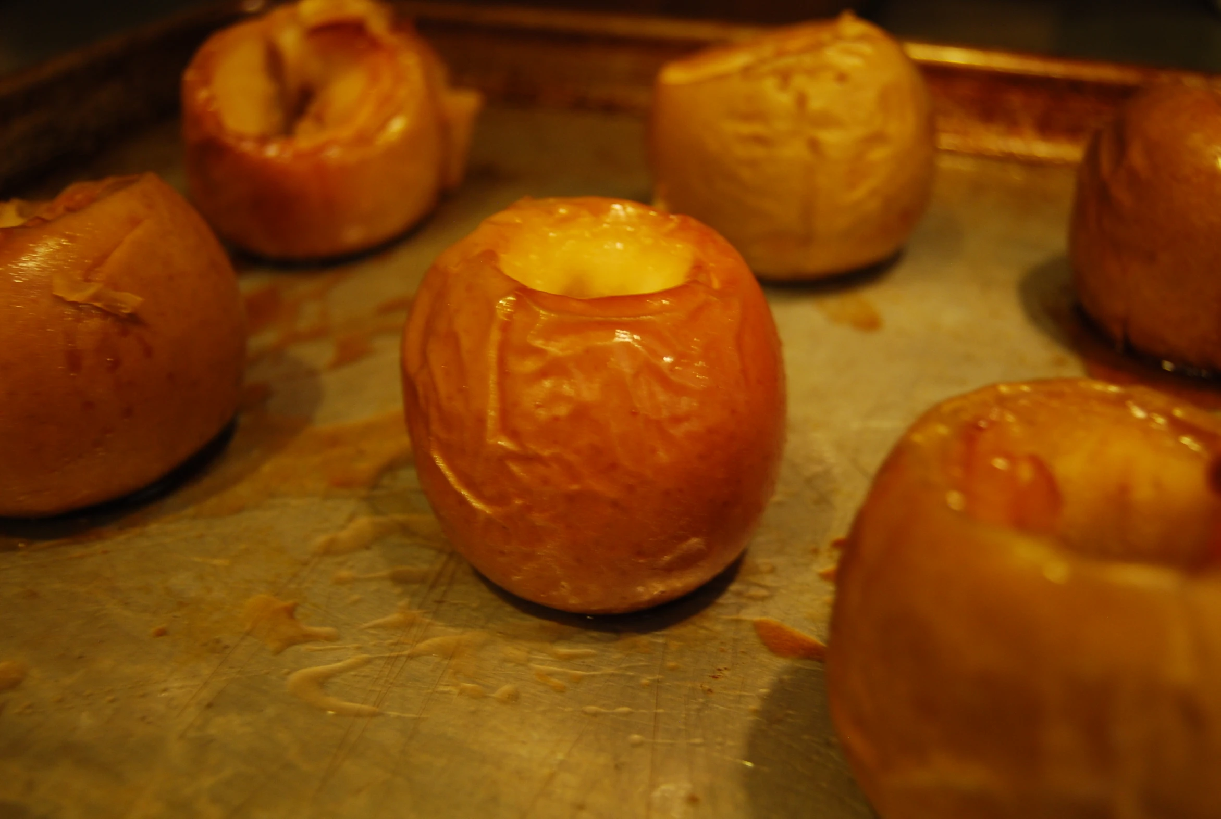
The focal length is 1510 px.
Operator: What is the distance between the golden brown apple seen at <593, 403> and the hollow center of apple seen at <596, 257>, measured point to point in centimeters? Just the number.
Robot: 3.9
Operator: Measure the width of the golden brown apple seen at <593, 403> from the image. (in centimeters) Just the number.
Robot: 6.9
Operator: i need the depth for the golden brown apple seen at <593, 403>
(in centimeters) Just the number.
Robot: 27.1
